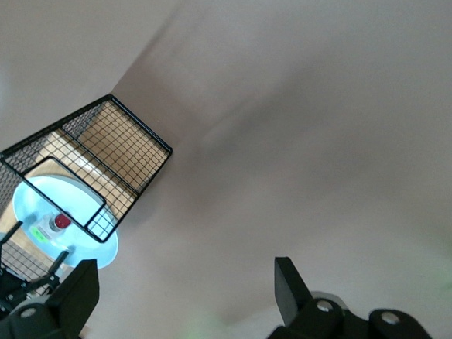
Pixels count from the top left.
Laterally, the plate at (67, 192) lies away from the gripper tips by 0.190 meters to the left.
In the gripper's forward direction, the gap from the tips to the plate measures 0.274 meters.
